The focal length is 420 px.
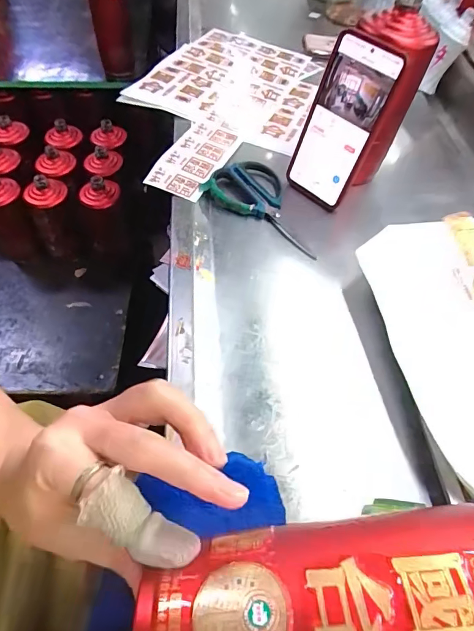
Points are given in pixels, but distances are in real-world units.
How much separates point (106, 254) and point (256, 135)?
594 mm

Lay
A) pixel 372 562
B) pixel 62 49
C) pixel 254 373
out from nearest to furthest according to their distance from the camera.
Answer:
pixel 372 562
pixel 254 373
pixel 62 49

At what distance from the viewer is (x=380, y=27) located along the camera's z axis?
1.398 feet

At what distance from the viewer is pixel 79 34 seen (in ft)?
3.888

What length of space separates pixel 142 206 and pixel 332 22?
23.75 inches

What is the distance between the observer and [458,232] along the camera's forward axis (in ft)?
1.459

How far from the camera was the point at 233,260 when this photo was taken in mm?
439

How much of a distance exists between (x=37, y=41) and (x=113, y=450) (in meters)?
1.345

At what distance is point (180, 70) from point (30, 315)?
54.2 centimetres

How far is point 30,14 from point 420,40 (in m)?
1.283

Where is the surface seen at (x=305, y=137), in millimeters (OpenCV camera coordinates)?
(80, -207, 482)

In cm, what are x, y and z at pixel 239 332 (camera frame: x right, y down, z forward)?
(0.2, 1.6, 38.8)

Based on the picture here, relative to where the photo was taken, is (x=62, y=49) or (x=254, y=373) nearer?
(x=254, y=373)

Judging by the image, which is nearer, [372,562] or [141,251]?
[372,562]

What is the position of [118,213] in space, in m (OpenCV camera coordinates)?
(-0.296, -0.257, 1.040)

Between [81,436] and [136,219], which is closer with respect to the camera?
[81,436]

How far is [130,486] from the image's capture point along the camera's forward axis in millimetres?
199

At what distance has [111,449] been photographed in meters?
0.205

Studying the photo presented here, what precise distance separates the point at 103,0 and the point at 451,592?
3.589 ft

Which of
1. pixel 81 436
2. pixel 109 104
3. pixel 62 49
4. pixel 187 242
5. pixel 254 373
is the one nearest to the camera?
pixel 81 436

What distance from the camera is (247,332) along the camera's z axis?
38.9cm

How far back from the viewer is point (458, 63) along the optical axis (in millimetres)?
725

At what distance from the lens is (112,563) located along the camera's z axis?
0.672ft
